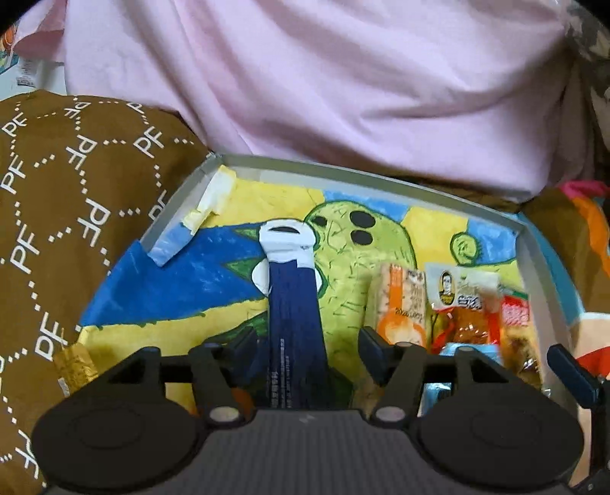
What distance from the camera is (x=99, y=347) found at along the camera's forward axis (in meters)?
0.141

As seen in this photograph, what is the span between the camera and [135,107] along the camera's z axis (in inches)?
8.91

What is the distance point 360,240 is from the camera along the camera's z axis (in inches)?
9.72

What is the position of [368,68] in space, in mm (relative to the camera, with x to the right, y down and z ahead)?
(66, -213, 249)

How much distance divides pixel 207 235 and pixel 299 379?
150 millimetres

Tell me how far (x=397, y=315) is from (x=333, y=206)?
139 mm

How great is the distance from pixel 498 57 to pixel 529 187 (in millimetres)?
186

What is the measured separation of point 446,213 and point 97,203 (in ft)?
1.071

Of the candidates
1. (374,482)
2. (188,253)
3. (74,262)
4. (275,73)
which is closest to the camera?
(374,482)

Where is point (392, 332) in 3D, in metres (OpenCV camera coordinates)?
(0.050, 0.041, 0.159)

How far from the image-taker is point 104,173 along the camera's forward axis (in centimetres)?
18.5

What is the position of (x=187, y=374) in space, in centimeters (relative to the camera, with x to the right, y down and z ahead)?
(-4.3, 3.9, 8.8)

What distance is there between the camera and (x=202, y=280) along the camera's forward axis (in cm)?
21.1

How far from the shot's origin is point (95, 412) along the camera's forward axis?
4.8cm

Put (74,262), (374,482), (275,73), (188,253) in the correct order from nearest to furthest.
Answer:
(374,482), (74,262), (188,253), (275,73)

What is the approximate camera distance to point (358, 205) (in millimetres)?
271

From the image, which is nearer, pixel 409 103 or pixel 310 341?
pixel 310 341

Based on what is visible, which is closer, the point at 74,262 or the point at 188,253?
the point at 74,262

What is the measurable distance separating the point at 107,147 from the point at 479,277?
34.3cm

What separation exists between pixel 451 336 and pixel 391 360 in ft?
0.349

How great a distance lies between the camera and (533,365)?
15.2 centimetres

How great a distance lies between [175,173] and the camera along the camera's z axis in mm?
243

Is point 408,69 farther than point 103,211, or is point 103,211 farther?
point 408,69
